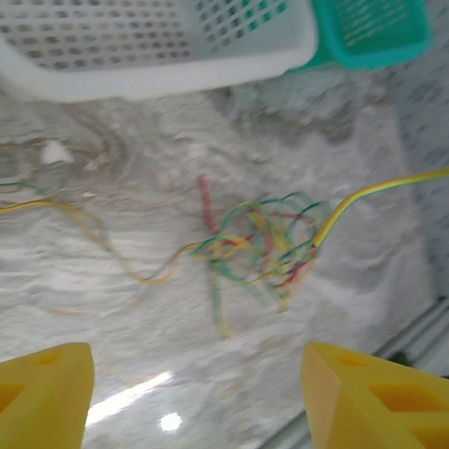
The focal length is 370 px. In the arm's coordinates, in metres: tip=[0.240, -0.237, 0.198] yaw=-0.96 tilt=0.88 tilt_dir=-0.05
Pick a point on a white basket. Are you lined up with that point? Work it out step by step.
White basket: at (54, 50)
Spot straight below the gripper: (27, 326)
Error right in the image ≈ -0.002 m
Error up in the image ≈ 0.196 m
Image right, in the arm's axes = (cos(yaw), sin(yaw)) = (cos(-0.96), sin(-0.96)) = (0.574, -0.819)
Image up, in the arm's axes = (-sin(yaw), cos(yaw)) = (0.819, 0.574)
Move = error right × image right + error up × image up = -0.002 × (0.574, -0.819) + 0.196 × (0.819, 0.574) = (0.159, 0.114) m
Goal = tip + move = (0.240, -0.237) + (0.159, 0.114) = (0.399, -0.123) m
Length of the move = √(0.159² + 0.114²) = 0.196 m
Lined up (within 0.02 m)? 0.196 ≥ 0.02, so no
